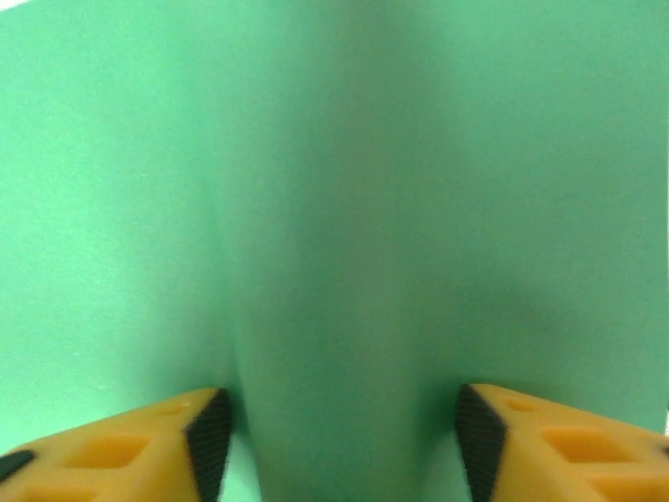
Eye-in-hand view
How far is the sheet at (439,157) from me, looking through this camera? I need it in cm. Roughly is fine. 8 cm.
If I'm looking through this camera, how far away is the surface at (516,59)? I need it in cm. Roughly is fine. 8 cm.
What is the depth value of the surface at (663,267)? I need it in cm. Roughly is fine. 9 cm.
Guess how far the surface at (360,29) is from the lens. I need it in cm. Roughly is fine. 7 cm.
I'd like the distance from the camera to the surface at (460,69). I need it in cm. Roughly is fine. 8 cm.
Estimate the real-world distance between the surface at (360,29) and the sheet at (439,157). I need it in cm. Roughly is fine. 3 cm.
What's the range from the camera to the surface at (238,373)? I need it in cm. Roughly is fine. 9 cm.
